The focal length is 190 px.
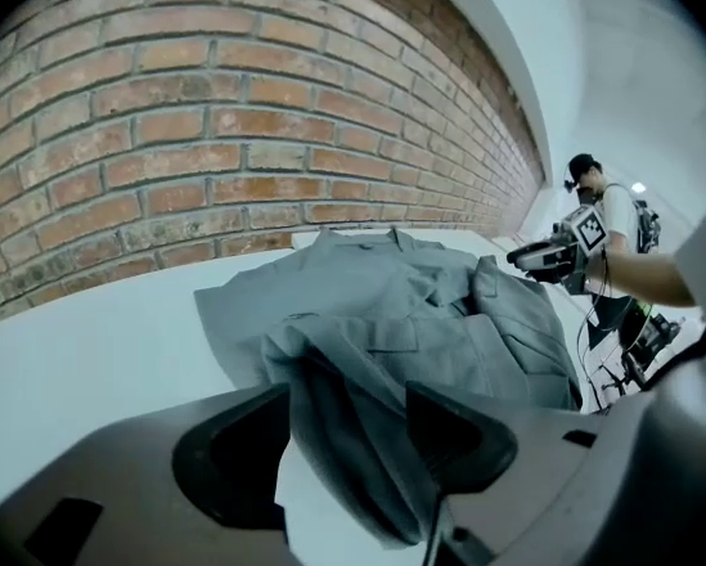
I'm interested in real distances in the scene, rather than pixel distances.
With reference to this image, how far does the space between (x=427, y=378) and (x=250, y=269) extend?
0.912 feet

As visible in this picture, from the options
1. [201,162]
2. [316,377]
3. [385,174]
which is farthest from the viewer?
[385,174]

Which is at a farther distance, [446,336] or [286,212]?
[286,212]

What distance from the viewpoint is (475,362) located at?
14.2 centimetres

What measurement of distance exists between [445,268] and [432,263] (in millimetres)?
28

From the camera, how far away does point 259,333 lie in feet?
0.64

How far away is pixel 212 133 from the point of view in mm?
228

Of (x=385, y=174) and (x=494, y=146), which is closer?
(x=385, y=174)

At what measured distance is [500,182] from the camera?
3.024 feet

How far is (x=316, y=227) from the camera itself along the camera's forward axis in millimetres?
464

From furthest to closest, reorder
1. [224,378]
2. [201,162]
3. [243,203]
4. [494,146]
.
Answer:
[494,146], [243,203], [201,162], [224,378]

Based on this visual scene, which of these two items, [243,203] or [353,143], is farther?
[353,143]

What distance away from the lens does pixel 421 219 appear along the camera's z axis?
69.0cm

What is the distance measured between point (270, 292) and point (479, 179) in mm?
1005

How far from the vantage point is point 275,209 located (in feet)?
1.24

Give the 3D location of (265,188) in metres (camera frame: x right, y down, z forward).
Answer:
(-0.169, -0.186, 0.340)

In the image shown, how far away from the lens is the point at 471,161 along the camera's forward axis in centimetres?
65.2

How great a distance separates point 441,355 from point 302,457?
142mm

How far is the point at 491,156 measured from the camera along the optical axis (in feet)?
2.35

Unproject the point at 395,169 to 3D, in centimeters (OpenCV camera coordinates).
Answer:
(11.7, -31.4, 48.8)

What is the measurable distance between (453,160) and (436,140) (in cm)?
14.0

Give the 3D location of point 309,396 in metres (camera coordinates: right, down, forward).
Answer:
(-0.029, 0.076, 0.116)

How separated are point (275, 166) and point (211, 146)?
0.398ft
